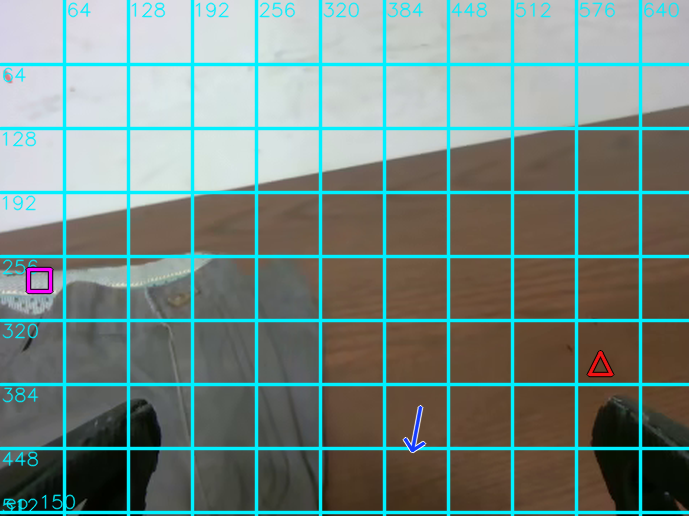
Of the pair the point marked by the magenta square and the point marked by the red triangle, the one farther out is the point marked by the magenta square.
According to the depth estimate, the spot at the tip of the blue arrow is 272 mm from the camera.
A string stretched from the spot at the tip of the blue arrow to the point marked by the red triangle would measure 146 mm.
